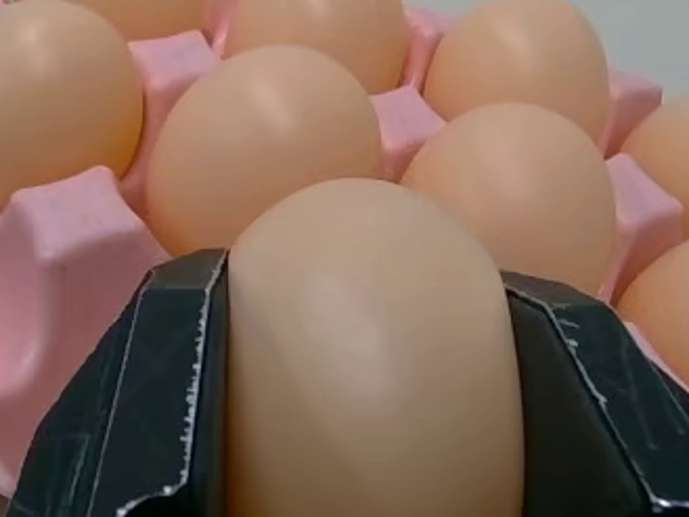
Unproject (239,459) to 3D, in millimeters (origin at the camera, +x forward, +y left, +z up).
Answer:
(78, 10, -19)

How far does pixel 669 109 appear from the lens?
0.581ft

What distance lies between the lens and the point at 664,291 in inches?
5.65

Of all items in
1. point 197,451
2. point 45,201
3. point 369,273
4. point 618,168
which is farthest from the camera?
point 618,168

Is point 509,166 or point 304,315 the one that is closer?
point 304,315

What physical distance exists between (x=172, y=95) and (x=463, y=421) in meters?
0.099

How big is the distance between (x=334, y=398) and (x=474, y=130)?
79mm

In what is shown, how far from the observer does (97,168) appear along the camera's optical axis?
0.137 m

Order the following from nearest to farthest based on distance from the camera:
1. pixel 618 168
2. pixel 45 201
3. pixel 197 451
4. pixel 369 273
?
pixel 197 451, pixel 369 273, pixel 45 201, pixel 618 168

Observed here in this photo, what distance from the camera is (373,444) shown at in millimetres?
75

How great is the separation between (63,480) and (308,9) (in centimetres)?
13.0

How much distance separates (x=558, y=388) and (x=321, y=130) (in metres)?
0.073

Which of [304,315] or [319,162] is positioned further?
[319,162]

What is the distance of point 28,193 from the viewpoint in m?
0.133

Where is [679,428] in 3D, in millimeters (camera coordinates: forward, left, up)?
(68, -27, -14)

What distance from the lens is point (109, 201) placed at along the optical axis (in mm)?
132

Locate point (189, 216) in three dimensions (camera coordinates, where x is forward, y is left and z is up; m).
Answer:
(0.136, 0.026, 0.007)

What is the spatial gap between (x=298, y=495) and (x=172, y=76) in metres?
0.103

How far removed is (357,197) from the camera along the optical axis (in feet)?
0.305

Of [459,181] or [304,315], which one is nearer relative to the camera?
[304,315]

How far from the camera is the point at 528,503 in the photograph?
0.261 feet

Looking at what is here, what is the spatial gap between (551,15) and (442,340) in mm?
120

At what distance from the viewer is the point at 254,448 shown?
3.05 inches
